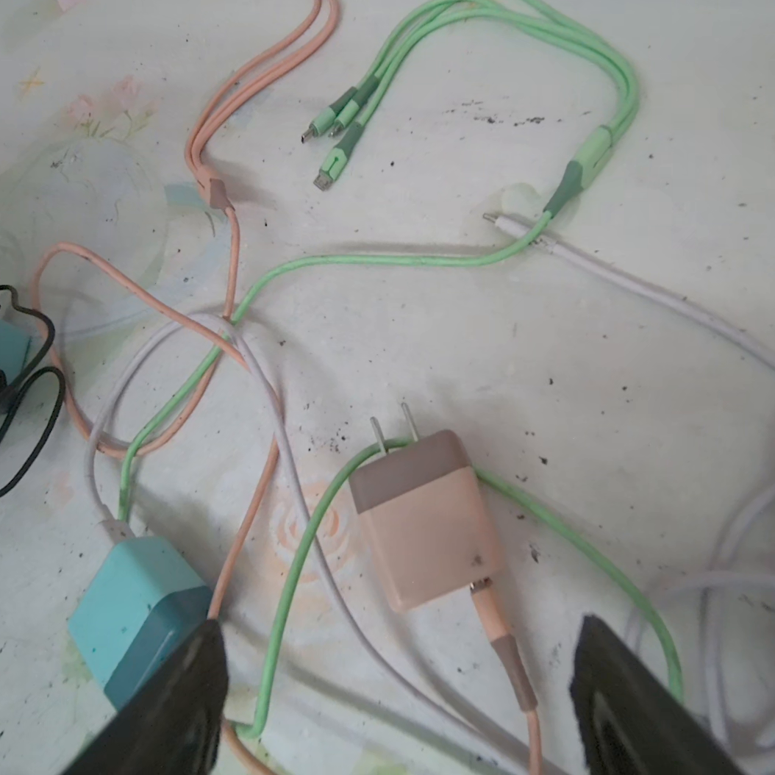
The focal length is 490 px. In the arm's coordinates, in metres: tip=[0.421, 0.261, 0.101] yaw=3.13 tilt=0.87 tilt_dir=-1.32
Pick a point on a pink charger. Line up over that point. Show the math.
Pink charger: pixel (423, 531)
Going straight down, the gripper lands at: (469, 606)
Offset right in the image ≈ -0.008 m
Offset up in the image ≈ 0.023 m
Image right, in the arm's axes = (cos(yaw), sin(yaw)) = (cos(3.13), sin(3.13)) = (-1.000, 0.012)
Image up, in the arm's axes = (-sin(yaw), cos(yaw)) = (-0.012, -1.000)
Move = offset right × image right + offset up × image up = -0.008 × (-1.000, 0.012) + 0.023 × (-0.012, -1.000) = (0.008, -0.023) m
New position = tip + move = (0.421, 0.261) + (0.008, -0.023) = (0.429, 0.238) m
Distance to move = √(0.008² + (-0.023)²) = 0.024 m
Lined up already (within 0.02 m)? 0.024 ≥ 0.02, so no
